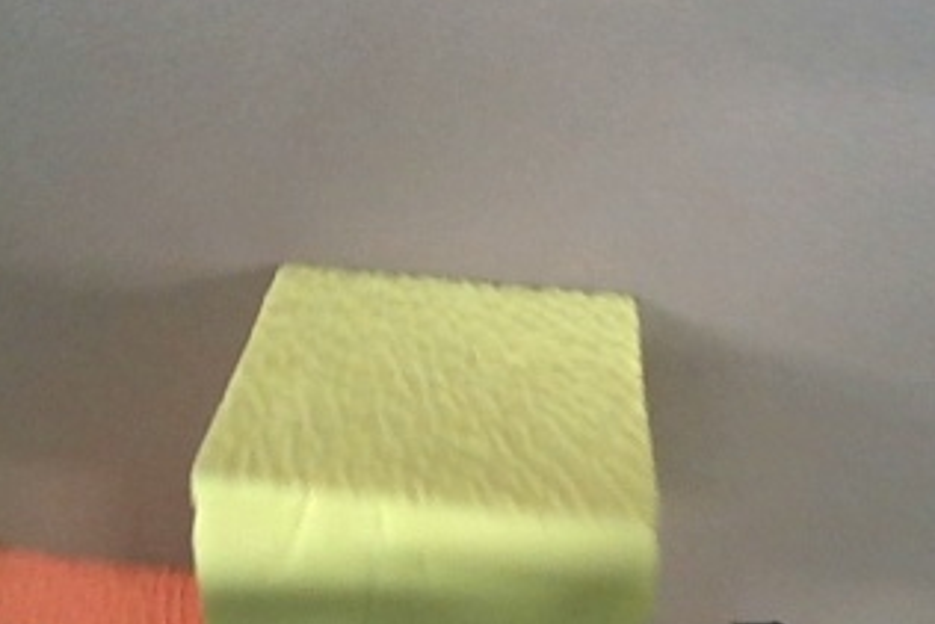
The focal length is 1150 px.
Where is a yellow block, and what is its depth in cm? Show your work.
Position in the image: (427, 471)
Edges: (196, 542), (653, 584)
Apparent size = sqrt((653 - 196)^2 + (584 - 542)^2) = 459 px
True size: about 5.6 cm
Distance from the camera = focal length * true size / apparent size = 1150 * 5.6 / 459 = 14.0 cm
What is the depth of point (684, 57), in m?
0.174
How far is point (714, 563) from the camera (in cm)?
21.5
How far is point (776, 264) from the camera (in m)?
0.188
